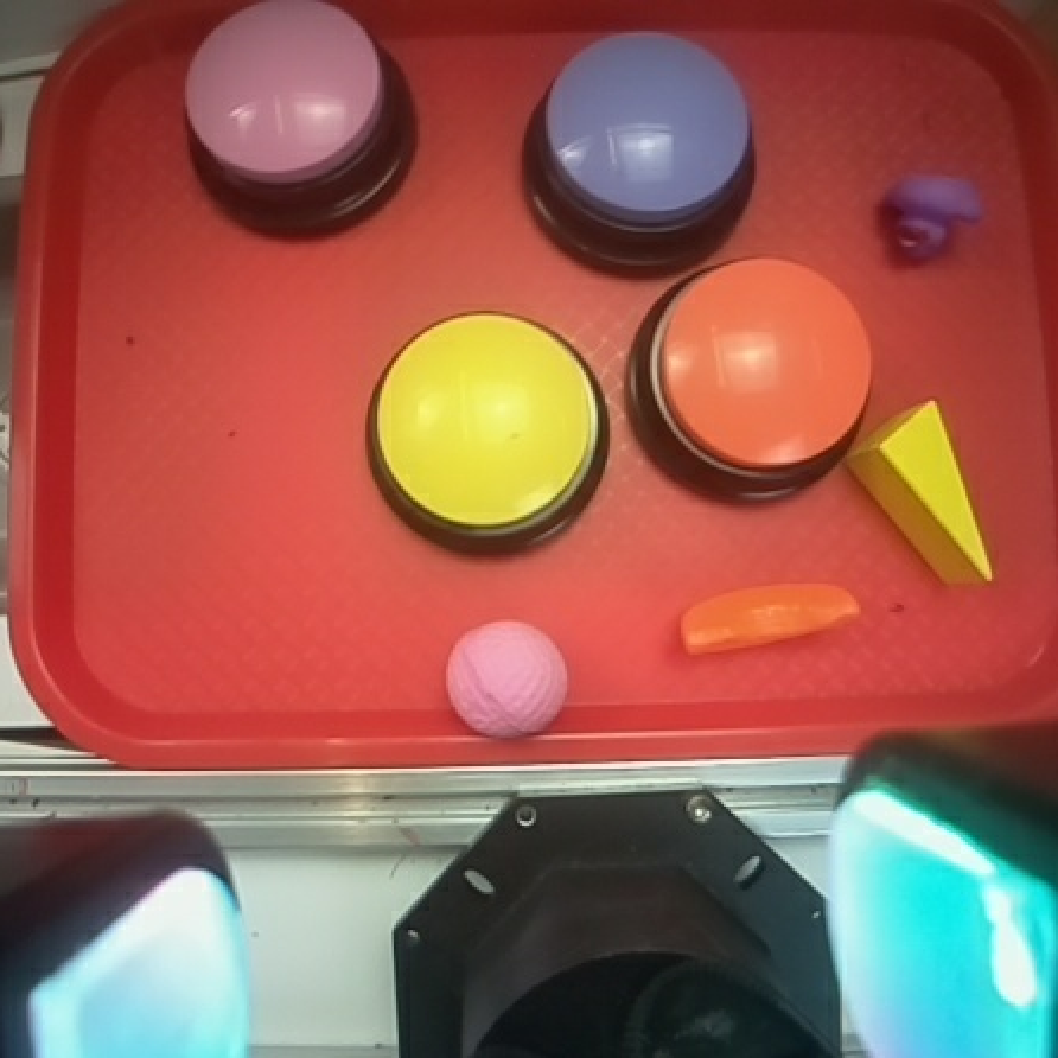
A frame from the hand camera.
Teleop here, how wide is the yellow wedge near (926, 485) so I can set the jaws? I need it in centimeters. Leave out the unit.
2.9
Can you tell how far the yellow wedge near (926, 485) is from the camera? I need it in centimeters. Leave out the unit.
26.3
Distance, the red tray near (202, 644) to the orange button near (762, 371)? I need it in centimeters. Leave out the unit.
22.0
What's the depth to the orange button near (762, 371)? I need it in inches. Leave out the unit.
10.2
